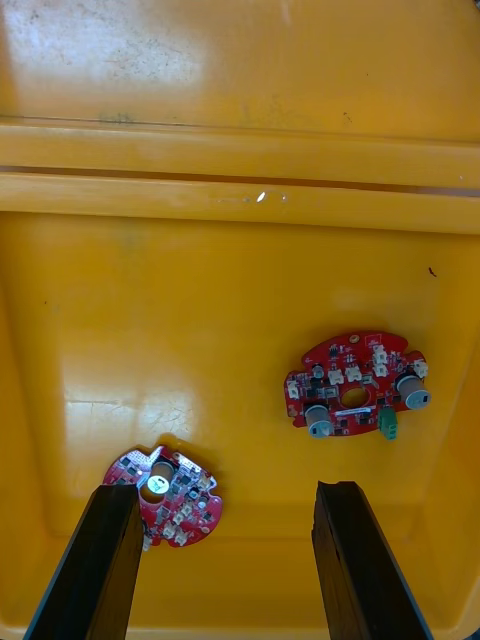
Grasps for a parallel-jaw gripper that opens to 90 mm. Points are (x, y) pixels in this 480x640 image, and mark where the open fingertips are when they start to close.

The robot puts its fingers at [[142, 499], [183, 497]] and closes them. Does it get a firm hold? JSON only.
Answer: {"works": false, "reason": "misses"}

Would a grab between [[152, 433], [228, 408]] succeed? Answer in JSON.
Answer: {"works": false, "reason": "misses"}

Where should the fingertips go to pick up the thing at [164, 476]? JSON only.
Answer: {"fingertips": [[133, 473], [186, 481]]}

